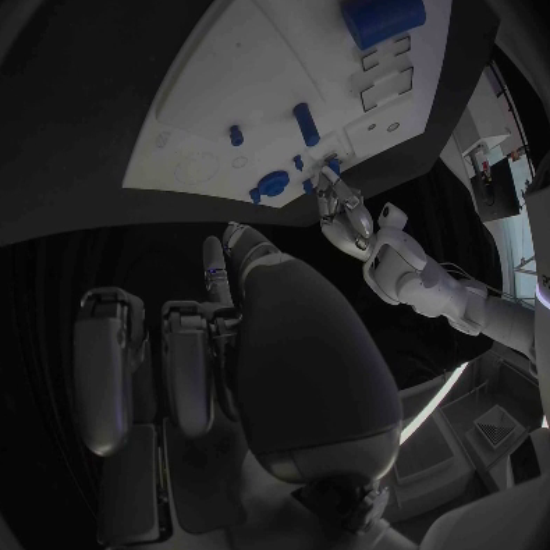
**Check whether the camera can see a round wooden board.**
No

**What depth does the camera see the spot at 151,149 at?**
Roughly 6.3 inches from the viewpoint.

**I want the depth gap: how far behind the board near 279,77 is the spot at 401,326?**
The spot at 401,326 is 32.9 inches farther back.

